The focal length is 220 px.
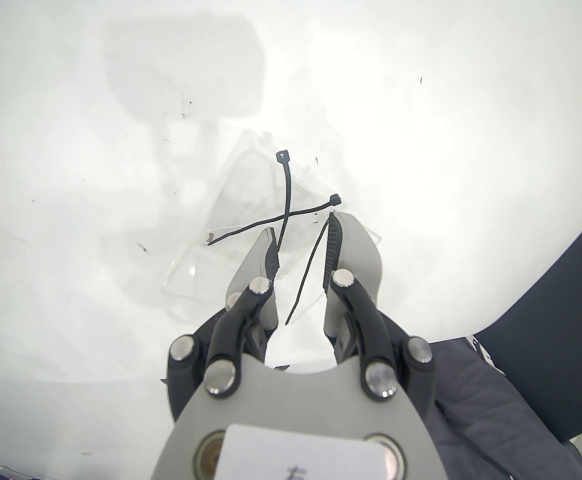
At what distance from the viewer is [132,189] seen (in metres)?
0.120

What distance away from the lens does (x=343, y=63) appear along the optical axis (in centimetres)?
11.1

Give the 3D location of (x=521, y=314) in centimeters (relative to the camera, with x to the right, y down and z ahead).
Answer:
(44.1, 16.9, 41.4)

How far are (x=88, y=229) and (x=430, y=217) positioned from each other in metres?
0.255

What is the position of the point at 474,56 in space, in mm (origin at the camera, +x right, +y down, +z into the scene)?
(104, -104, 123)

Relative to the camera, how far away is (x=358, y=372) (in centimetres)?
6.0

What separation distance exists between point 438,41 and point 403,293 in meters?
0.233

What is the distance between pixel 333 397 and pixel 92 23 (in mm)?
164

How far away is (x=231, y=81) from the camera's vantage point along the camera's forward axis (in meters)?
0.104

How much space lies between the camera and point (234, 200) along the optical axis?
5.51 inches

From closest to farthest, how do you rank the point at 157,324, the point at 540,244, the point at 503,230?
1. the point at 157,324
2. the point at 503,230
3. the point at 540,244

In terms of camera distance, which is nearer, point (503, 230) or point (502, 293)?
point (503, 230)

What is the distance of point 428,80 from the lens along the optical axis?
0.413 ft

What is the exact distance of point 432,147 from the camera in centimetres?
15.3

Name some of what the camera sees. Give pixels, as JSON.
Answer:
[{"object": "clear plastic sheet", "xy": [241, 181]}]

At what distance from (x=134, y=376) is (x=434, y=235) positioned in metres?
0.350

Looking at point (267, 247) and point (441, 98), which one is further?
point (441, 98)

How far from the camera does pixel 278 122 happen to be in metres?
0.120
